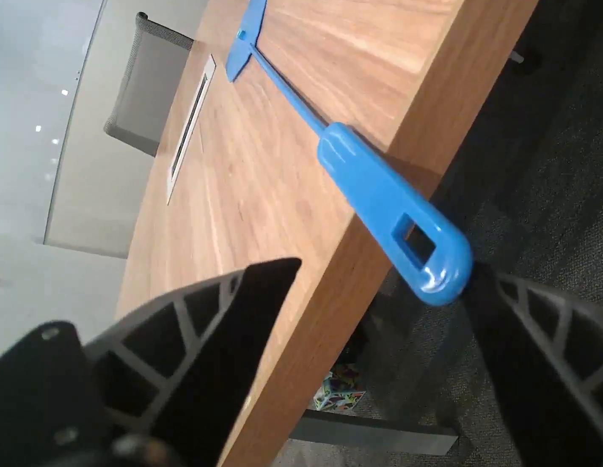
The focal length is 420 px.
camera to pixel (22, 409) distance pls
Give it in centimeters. approximately 6.2cm
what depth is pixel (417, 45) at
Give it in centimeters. approximately 15.0cm
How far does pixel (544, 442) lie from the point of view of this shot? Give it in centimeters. approximately 7.0cm
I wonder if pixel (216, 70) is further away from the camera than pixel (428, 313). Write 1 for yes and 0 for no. 0
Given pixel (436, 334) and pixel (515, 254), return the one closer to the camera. pixel (515, 254)
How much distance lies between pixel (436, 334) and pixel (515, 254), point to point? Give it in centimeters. approximately 32.9cm
